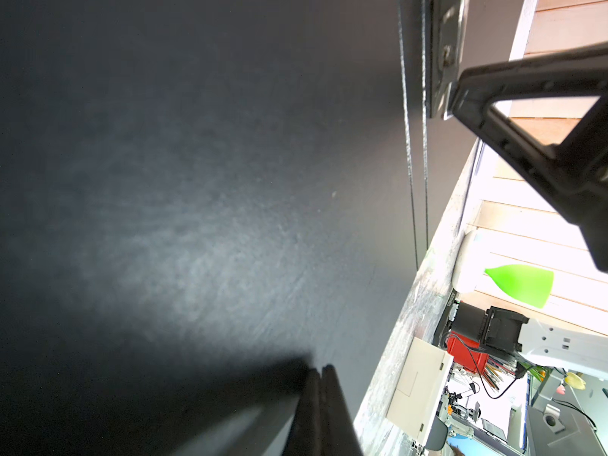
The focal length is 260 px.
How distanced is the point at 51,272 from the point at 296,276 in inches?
1.92

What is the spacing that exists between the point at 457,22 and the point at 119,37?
0.113 m

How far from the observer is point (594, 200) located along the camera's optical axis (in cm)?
10.4

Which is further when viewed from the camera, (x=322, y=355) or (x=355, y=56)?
(x=322, y=355)

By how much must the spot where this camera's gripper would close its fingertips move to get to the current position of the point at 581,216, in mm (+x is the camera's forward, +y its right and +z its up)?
(16, 121, 58)

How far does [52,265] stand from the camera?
0.107 feet

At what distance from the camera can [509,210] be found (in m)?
0.658

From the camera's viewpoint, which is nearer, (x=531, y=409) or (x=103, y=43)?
(x=103, y=43)

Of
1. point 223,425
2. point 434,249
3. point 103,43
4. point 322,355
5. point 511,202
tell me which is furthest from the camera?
point 511,202

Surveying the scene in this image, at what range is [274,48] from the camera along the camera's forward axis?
4.8 cm

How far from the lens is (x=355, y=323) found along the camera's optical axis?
0.387 feet

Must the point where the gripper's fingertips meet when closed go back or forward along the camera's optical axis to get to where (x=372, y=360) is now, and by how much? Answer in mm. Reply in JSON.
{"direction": "forward", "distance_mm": 66}

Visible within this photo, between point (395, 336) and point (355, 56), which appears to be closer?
point (355, 56)

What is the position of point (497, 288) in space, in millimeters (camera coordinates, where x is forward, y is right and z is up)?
(689, 555, -163)

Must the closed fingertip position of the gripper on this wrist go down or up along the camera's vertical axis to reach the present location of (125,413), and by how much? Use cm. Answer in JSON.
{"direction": "up", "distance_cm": 2.5}

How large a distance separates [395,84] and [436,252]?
20.0 centimetres

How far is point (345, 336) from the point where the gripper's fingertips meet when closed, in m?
0.025

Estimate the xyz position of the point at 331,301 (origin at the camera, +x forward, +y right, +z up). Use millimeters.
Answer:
(93, 10, -25)

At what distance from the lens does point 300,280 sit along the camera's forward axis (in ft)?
0.242

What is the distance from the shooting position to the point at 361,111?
0.251 feet

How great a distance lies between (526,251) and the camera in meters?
0.671

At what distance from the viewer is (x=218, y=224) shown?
4.8 cm

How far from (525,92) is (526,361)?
545 millimetres

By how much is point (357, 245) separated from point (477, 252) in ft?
1.370

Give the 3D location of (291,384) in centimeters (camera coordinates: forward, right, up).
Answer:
(8.6, -0.4, -5.0)

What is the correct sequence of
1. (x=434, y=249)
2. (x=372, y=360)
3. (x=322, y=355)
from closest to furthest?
1. (x=322, y=355)
2. (x=372, y=360)
3. (x=434, y=249)

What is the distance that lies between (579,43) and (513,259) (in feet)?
1.585
